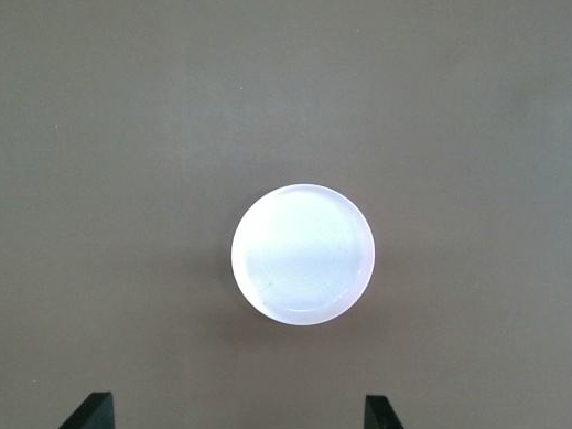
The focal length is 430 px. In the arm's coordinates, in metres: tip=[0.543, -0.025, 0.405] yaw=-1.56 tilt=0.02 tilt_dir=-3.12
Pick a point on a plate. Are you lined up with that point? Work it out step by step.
Plate: pixel (304, 242)
Where the gripper would land: (260, 254)
Gap right in the image ~ 0.059 m
Gap up in the image ~ 0.016 m
Image right, in the arm's axes = (cos(yaw), sin(yaw)) = (cos(-1.56), sin(-1.56)) = (0.011, -1.000)
Image up, in the arm's axes = (-sin(yaw), cos(yaw)) = (1.000, 0.011)
Move = gap right * image right + gap up * image up = 0.059 * (0.011, -1.000) + 0.016 * (1.000, 0.011) = (0.017, -0.059) m
New position = tip + move = (0.543, -0.025) + (0.017, -0.059) = (0.560, -0.084) m
Length of the move = sqrt(0.017**2 + (-0.059)**2) = 0.061 m
Lined up (within 0.02 m)? 0.061 >= 0.02, so no
